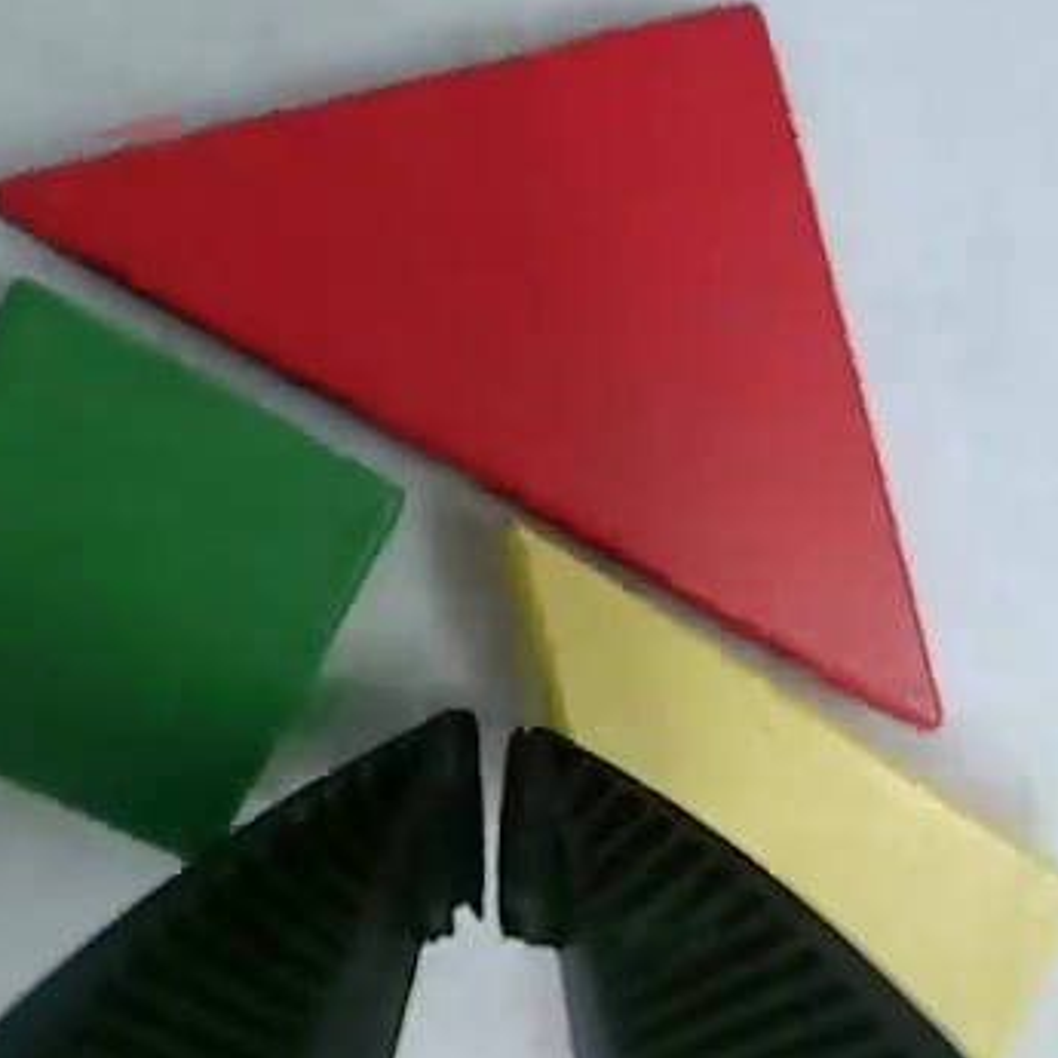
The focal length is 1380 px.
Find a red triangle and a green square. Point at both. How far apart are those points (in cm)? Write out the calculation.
Red triangle: at (525, 302), depth: about 11.7 cm
Green square: at (99, 547), depth: about 10.8 cm
Difference across the image: about 3.9 cm
Depth difference = 11.7 - 10.8 = 0.9 cm
Total distance = sqrt(difference across the image^2 + depth difference^2) = sqrt(3.9^2 + 0.9^2) = 4.0 cm
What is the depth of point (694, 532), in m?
0.12
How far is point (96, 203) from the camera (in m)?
0.11
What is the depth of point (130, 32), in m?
0.11
